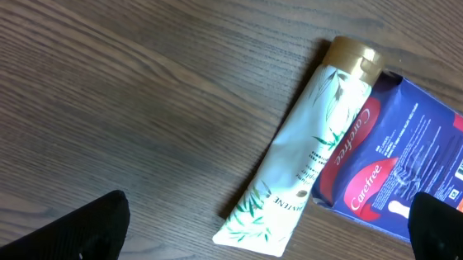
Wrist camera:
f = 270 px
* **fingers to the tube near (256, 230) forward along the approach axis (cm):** 10
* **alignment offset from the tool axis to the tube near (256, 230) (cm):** left: 1; down: 13
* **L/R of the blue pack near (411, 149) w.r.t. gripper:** right
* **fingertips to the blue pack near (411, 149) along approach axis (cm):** 11
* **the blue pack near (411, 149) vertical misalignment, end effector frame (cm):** down: 5
